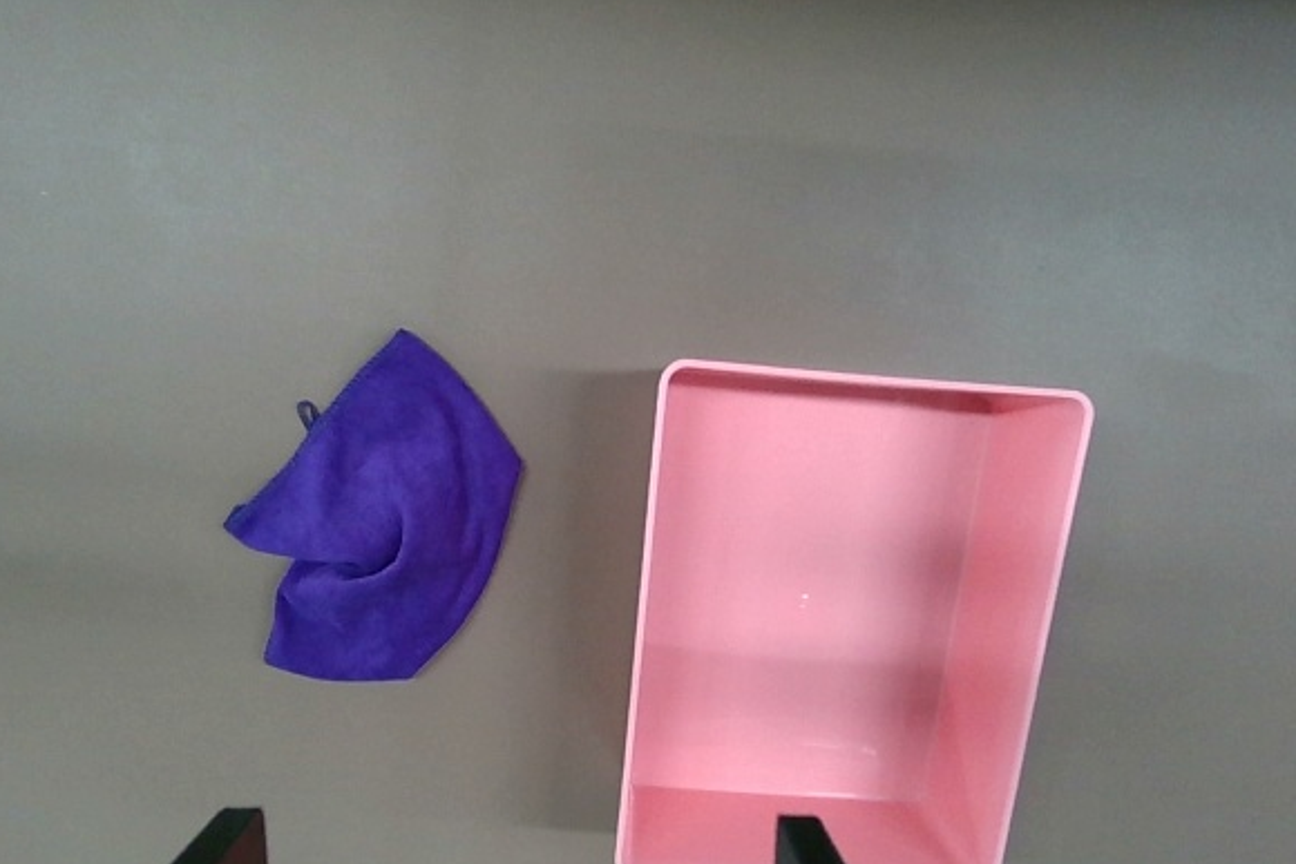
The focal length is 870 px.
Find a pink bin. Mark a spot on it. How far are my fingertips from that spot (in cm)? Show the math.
Where the fingertips would meet: at (529, 831), depth ≈ 16.4 cm
Pink bin: at (827, 603), depth ≈ 59.6 cm
Ahead = object depth − fingertip depth = 59.6 − 16.4 = 43.2 cm
Right of the fingertips ≈ 17.7 cm
Down from the fingertips ≈ 0.0 cm
Total distance = √(ahead² + right² + down²) = √(43.2² + 17.7² + 0.0²) = 46.7 cm
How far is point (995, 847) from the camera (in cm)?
53.8
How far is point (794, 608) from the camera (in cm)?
59.7
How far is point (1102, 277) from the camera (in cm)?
55.3
